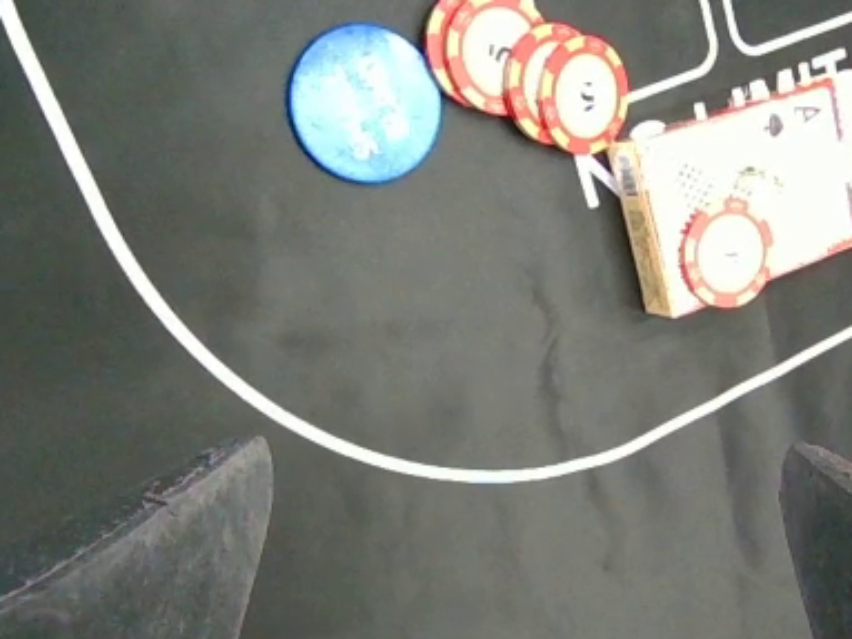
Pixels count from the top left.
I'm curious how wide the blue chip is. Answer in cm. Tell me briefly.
Around 4.9 centimetres across.
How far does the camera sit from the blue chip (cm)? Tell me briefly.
Somewhere near 27.7 centimetres.
